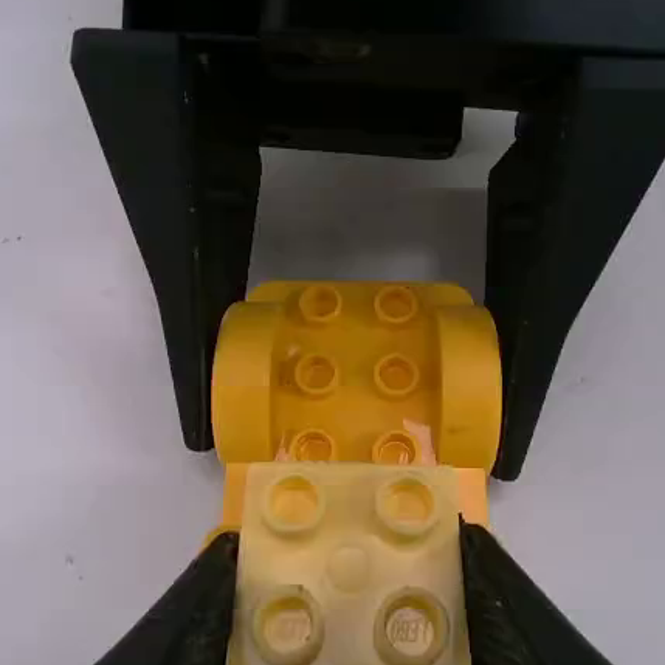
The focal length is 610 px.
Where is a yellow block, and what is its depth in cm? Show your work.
Pixel: (332, 371)
Endpoints: (214, 371), (499, 378)
Apparent size = √((499 − 214)² + (378 − 371)²) = 285 px
Actual size ≈ 5.4 cm
Depth = focal length × actual size ÷ apparent size = 610 × 5.4 ÷ 285 = 11.6 cm
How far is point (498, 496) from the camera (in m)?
0.136
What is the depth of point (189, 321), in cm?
11.4
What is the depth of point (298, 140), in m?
0.146
